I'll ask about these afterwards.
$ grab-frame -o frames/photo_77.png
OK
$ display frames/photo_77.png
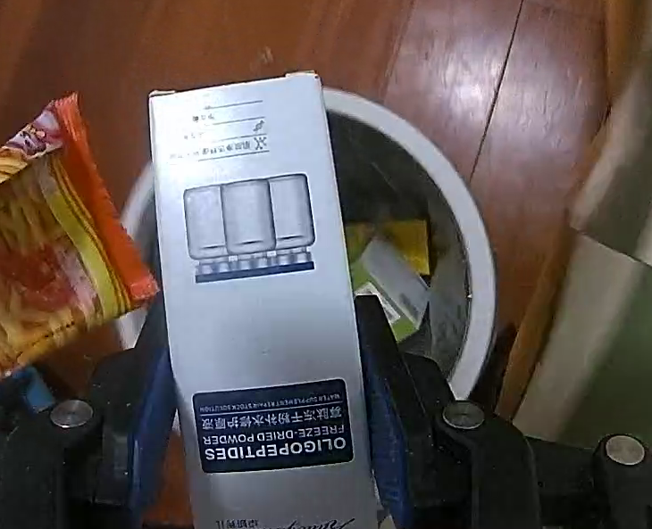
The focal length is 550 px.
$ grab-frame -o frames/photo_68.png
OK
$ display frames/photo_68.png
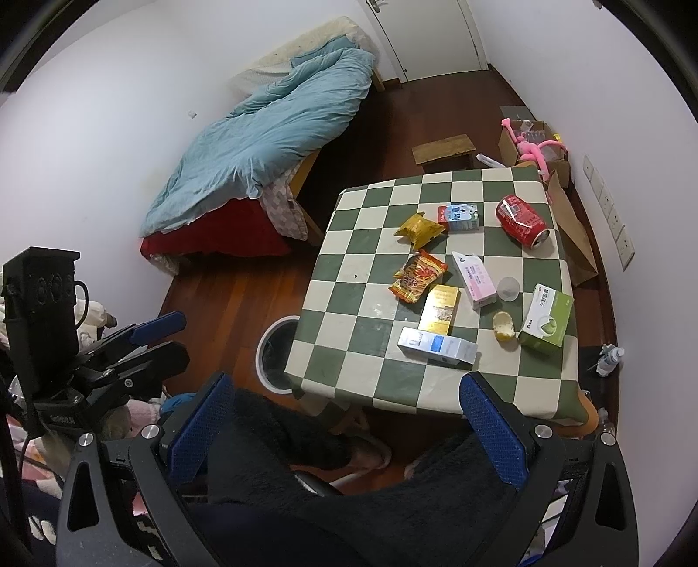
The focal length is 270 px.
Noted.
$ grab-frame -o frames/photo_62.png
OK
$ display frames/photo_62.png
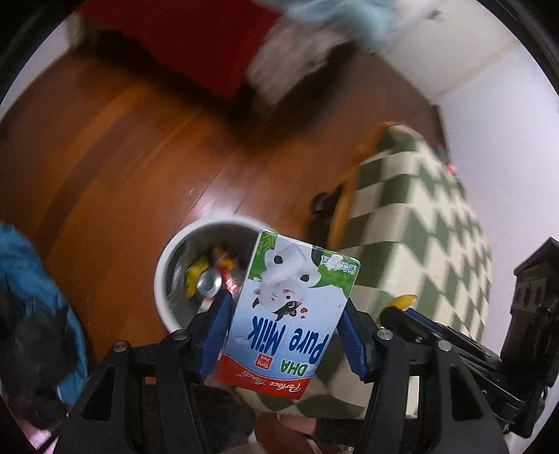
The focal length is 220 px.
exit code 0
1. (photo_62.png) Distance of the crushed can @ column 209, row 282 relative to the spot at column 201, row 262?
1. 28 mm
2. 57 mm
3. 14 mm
2
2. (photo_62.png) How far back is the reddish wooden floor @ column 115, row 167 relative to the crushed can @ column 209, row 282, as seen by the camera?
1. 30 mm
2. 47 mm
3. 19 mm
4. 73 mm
4
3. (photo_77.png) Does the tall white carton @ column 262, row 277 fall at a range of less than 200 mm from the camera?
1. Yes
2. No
1
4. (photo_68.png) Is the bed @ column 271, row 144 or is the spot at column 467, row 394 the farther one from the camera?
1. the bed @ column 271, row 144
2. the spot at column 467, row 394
1
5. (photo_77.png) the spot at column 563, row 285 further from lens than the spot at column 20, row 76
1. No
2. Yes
1
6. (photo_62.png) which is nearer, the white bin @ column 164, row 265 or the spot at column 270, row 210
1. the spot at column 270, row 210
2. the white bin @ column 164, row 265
2
